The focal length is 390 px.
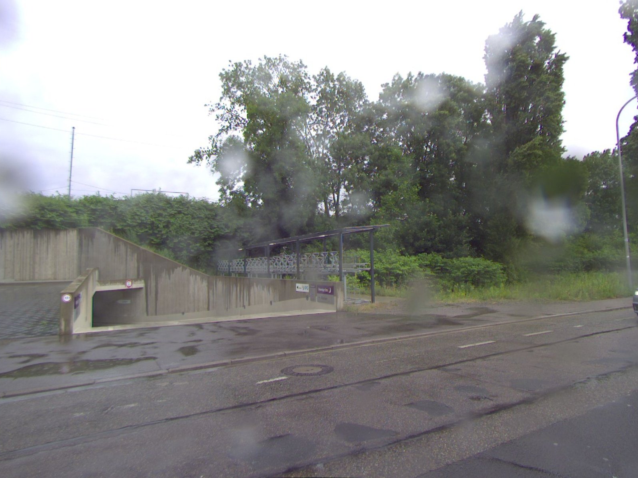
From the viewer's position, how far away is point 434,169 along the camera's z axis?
39.5 m

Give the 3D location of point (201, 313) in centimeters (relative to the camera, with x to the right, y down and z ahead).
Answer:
(-869, 530, 2907)

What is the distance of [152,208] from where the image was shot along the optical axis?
37198 mm

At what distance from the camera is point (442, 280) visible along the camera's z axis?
33.1m

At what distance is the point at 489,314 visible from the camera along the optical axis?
1145 centimetres

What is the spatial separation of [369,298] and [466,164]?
3848cm

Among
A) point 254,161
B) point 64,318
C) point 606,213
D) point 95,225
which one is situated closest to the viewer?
point 64,318

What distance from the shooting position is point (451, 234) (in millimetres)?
39378

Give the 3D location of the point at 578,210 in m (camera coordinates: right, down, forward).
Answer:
(36.87, -3.87, 56.08)

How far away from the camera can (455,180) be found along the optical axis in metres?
48.2

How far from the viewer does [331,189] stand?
39822mm

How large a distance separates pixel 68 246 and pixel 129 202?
7.22m

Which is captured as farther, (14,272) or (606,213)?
(606,213)

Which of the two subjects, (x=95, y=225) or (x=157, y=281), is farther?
(x=95, y=225)

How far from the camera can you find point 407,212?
132 ft

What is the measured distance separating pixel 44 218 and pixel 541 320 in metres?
35.7

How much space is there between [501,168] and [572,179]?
17.3 metres

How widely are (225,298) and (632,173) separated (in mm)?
31002

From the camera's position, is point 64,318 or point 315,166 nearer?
point 64,318

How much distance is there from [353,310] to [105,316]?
2604 cm

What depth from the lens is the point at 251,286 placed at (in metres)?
21.4

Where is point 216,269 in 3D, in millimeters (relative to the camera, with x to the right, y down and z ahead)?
(-9380, 2714, 35768)

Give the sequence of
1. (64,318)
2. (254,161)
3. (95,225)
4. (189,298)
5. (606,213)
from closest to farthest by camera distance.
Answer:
(64,318) < (189,298) < (254,161) < (95,225) < (606,213)
